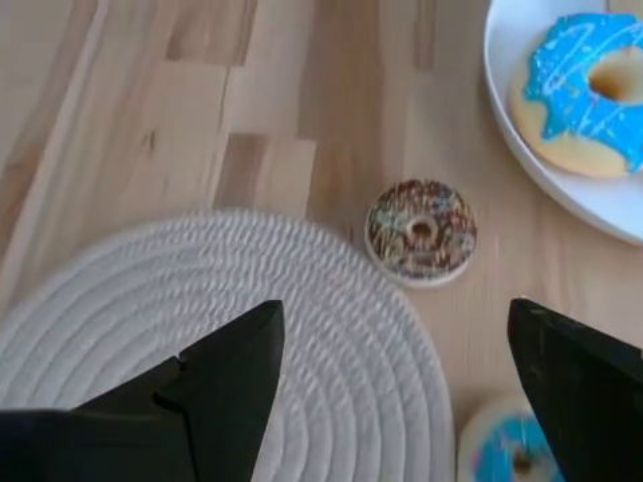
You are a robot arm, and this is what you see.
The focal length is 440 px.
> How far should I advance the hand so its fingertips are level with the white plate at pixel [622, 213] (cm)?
10.1 centimetres more.
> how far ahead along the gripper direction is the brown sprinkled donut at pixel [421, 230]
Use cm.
8.5 centimetres forward.
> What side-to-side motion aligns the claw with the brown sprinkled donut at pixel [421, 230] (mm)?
Best guess: 15 millimetres to the right.
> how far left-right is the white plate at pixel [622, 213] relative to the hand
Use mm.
Just about 113 millimetres to the right.
